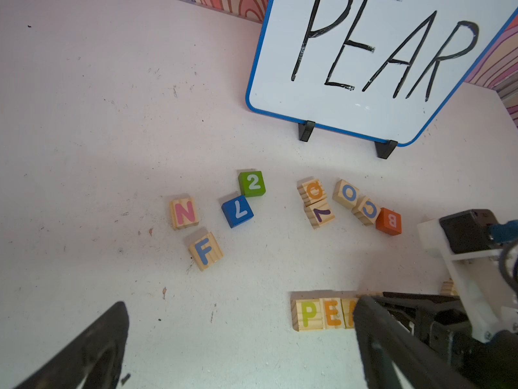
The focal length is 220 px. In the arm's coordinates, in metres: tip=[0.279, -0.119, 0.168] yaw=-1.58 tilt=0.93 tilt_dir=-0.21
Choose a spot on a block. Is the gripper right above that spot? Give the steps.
Block: pixel (249, 179)
Going straight down, the gripper lands at: (193, 305)
Offset right in the picture ~ 0.061 m
Offset up in the picture ~ 0.139 m
Picture right, in the arm's axes = (cos(yaw), sin(yaw)) = (cos(-1.58), sin(-1.58)) = (-0.009, -1.000)
Picture up, in the arm's axes = (-sin(yaw), cos(yaw)) = (1.000, -0.009)
Move = offset right * picture right + offset up * picture up = 0.061 * (-0.009, -1.000) + 0.139 * (1.000, -0.009) = (0.138, -0.062) m
New position = tip + move = (0.279, -0.119) + (0.138, -0.062) = (0.417, -0.181) m
Distance to move = sqrt(0.138**2 + (-0.062)**2) = 0.151 m
Lined up (within 0.02 m)? 0.151 >= 0.02, so no
